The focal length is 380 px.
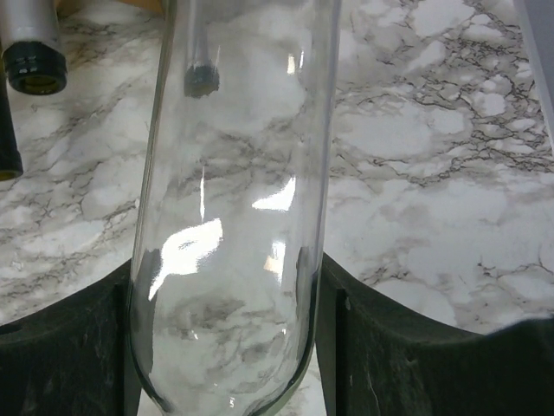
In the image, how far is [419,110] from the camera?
1.151ft

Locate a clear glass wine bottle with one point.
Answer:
[234,172]

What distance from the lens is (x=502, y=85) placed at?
358mm

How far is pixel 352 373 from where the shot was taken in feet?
0.294

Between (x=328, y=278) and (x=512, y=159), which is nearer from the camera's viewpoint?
(x=328, y=278)

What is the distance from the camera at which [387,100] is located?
1.147 ft

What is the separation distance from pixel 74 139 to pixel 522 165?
1.332 ft

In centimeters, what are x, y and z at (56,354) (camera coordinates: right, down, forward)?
(-4.1, 2.7, 6.6)

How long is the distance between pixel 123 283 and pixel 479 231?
0.326 m

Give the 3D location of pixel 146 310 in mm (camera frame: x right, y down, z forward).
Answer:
(-38, 30, 107)

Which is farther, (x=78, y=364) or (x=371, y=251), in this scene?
(x=371, y=251)

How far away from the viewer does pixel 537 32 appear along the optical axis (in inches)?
14.48

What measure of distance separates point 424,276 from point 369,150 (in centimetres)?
12.1

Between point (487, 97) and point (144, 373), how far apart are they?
371 millimetres

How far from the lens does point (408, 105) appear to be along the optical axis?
351 millimetres

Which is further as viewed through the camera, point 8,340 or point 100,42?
point 100,42

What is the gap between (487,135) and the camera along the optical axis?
35.3cm

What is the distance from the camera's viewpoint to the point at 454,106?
1.158ft
